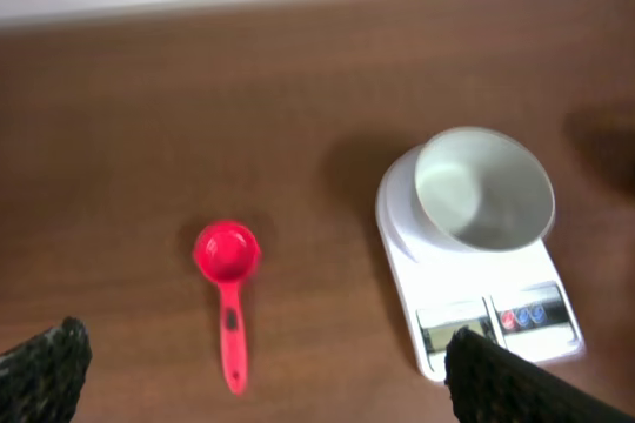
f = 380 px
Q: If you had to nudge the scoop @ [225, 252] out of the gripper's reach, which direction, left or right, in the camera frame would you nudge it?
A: Left.
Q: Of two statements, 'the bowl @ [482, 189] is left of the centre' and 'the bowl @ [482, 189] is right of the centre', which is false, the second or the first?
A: The first.
